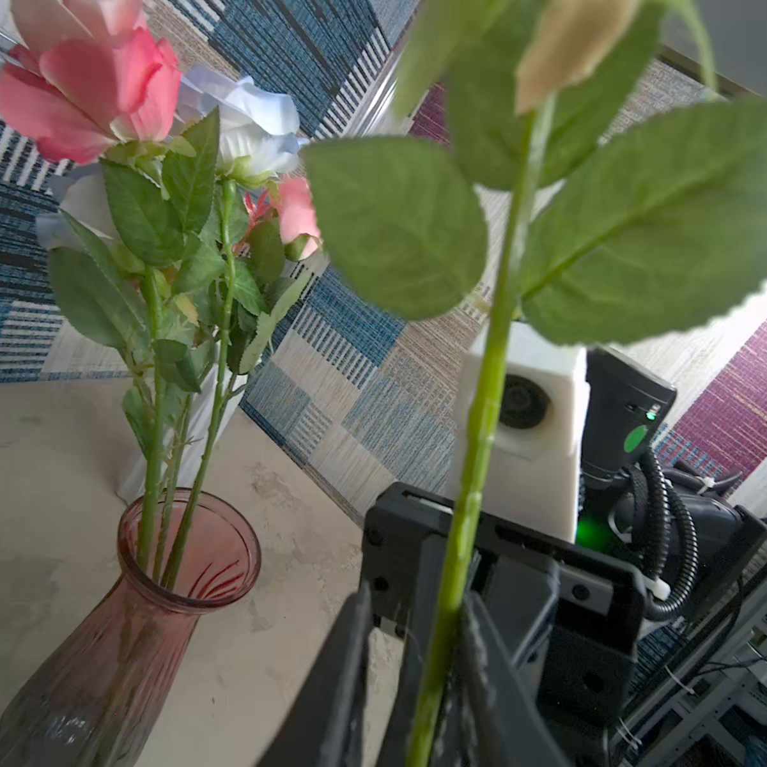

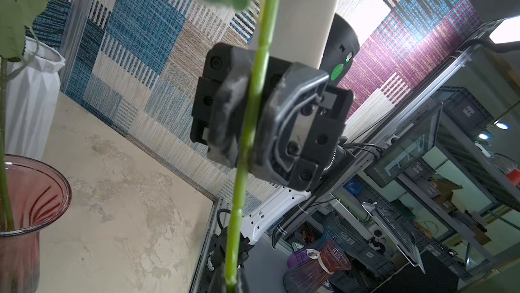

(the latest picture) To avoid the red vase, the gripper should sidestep right.
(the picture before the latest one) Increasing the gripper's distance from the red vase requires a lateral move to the right.
